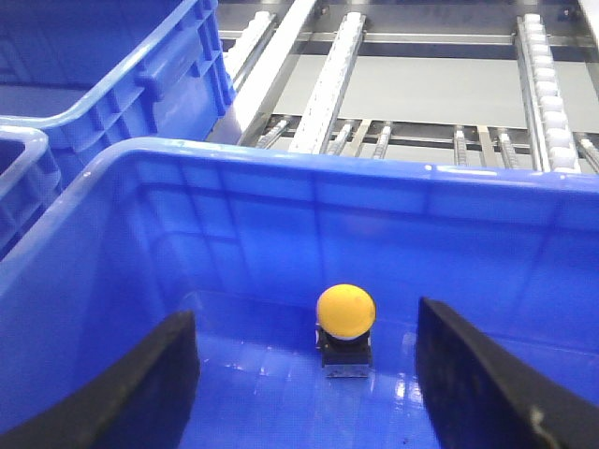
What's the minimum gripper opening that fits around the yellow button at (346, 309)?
3.7 centimeters
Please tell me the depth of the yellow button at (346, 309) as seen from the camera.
29.2 centimeters
